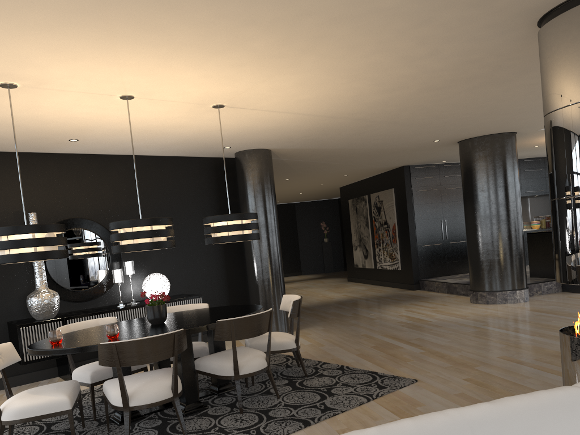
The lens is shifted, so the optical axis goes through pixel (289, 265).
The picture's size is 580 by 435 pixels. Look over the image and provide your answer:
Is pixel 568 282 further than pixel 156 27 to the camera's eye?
Yes

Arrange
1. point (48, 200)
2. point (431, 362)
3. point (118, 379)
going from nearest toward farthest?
1. point (118, 379)
2. point (431, 362)
3. point (48, 200)

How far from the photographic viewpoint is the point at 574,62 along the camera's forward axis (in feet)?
10.5

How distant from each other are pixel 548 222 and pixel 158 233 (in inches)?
448

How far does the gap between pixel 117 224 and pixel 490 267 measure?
621 centimetres

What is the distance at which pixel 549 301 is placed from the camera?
26.0ft

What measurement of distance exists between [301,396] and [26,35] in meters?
3.32

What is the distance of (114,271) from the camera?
20.4ft

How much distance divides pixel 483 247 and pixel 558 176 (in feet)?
16.3

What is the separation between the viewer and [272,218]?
24.1ft

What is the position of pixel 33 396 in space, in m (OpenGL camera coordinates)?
(-1.87, -0.95, -3.63)

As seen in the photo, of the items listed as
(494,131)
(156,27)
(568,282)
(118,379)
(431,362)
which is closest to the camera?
(156,27)

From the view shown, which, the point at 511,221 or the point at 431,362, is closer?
the point at 431,362

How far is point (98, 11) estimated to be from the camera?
9.00 feet

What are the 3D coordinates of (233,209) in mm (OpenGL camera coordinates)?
(-872, 868, -7735)

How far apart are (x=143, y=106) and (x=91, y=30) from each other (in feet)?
5.39

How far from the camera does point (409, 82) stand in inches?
185

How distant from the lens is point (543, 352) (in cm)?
505

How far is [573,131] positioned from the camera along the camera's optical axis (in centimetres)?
326

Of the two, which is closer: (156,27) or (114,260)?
(156,27)

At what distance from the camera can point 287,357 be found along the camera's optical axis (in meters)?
5.86

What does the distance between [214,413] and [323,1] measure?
3.14 m

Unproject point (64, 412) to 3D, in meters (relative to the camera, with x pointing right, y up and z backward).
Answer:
(-1.60, -1.04, -3.55)
